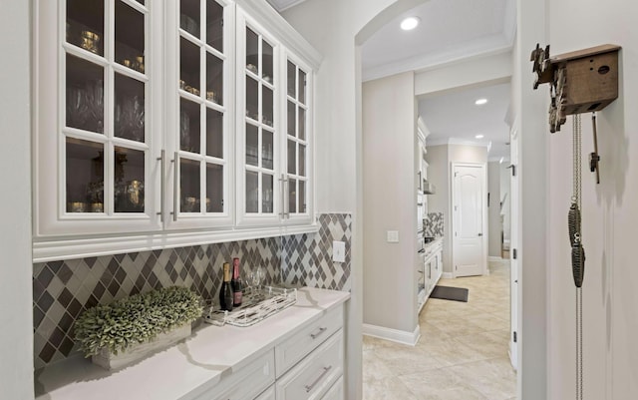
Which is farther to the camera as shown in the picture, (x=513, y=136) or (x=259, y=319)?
(x=513, y=136)

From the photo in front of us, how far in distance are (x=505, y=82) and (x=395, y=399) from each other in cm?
306

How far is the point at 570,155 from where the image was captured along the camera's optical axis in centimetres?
110

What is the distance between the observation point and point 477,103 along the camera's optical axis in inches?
167

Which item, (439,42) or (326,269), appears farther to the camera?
(439,42)

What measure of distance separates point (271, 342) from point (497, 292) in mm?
5361

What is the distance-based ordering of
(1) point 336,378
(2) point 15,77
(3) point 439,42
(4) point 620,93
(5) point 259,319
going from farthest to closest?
1. (3) point 439,42
2. (1) point 336,378
3. (5) point 259,319
4. (4) point 620,93
5. (2) point 15,77

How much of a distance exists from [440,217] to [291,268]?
5.35 meters

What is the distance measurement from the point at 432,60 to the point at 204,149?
2.74m

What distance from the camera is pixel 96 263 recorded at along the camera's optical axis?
3.86 ft

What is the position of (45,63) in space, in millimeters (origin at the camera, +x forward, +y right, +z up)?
(772, -709, 354)

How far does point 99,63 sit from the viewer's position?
91cm

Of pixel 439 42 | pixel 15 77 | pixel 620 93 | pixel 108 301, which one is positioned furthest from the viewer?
pixel 439 42

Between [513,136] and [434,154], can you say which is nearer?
[513,136]

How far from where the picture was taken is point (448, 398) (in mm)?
2316

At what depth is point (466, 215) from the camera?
672cm

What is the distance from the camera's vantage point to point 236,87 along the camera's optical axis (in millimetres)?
1413

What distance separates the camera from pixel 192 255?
1.57 metres

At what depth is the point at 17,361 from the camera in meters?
0.47

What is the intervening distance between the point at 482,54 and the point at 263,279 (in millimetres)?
2870

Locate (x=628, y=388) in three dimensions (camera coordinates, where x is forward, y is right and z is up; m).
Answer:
(0.66, 0.69, -0.42)

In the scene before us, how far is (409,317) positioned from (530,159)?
2.23m

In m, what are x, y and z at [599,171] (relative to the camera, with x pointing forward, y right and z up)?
(0.84, 0.79, 0.08)
